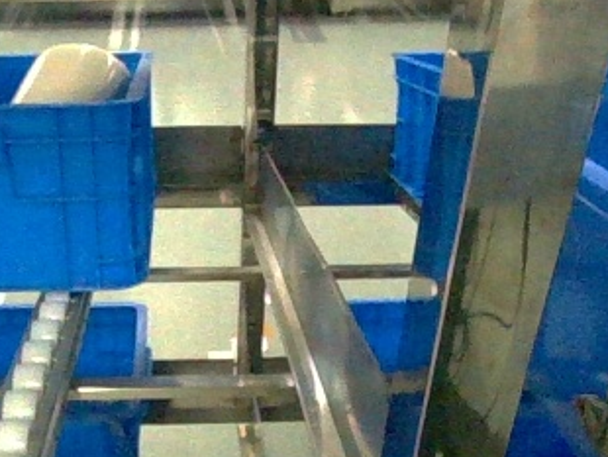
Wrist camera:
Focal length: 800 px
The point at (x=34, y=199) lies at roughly 0.614 metres from the camera.
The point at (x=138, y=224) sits 0.655 metres from the camera.
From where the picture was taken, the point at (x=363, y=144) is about 1.039 metres away.
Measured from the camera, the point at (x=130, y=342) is 1.130 metres away.
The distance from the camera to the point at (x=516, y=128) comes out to 0.250 metres.
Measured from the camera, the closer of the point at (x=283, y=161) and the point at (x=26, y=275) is the point at (x=26, y=275).
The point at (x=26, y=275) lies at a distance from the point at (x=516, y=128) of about 0.488 metres.
